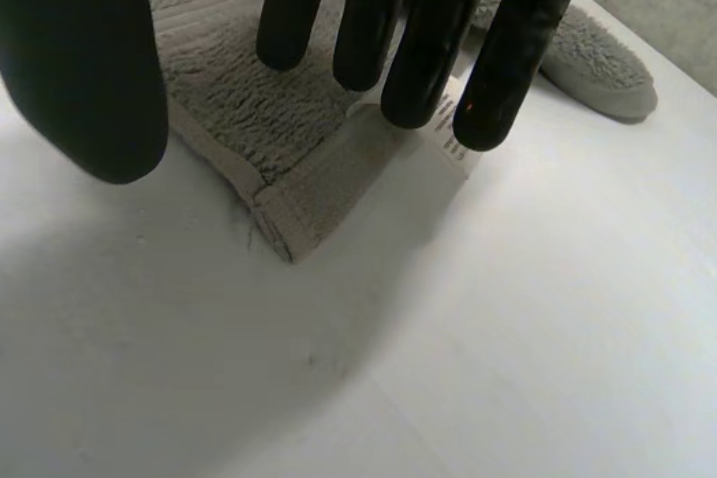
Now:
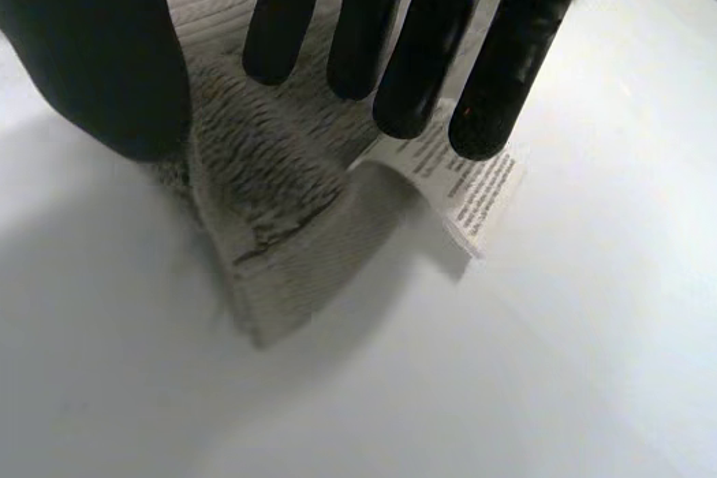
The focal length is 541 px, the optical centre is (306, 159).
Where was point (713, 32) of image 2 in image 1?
out of view
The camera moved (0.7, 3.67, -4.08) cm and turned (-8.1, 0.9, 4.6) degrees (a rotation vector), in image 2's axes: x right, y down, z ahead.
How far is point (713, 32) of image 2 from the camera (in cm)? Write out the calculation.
In image 1: out of view, so can't triangulate
Depth by eye ~ 44.5 cm
